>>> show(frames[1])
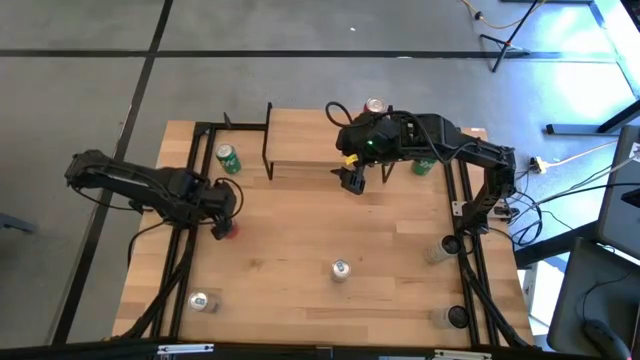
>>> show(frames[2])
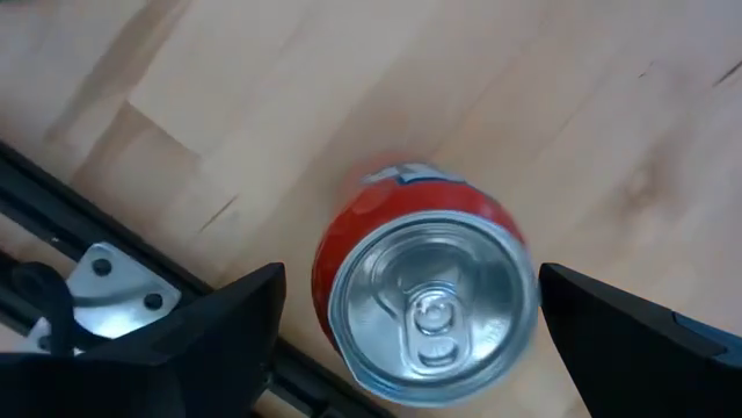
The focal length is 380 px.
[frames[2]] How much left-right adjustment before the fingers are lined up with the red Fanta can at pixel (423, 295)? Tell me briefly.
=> Approximately 0.4 cm to the right.
